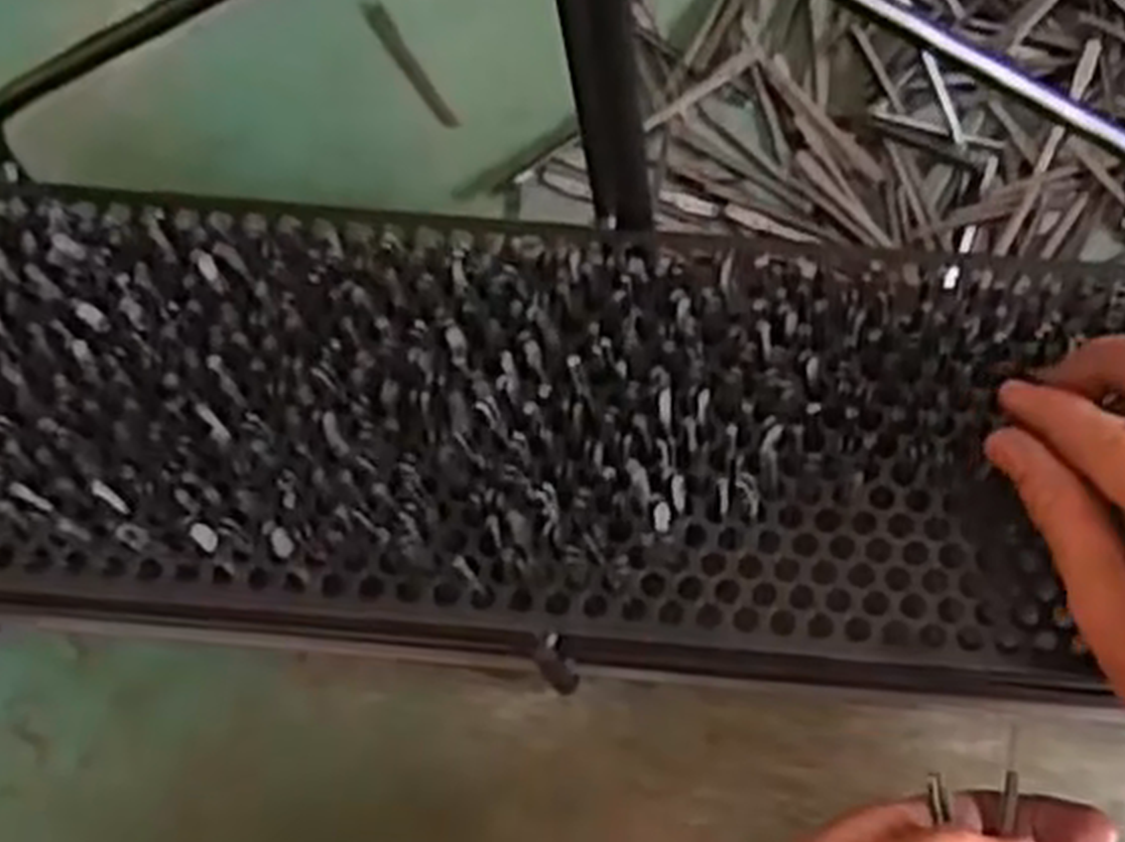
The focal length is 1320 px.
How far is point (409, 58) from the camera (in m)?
0.53
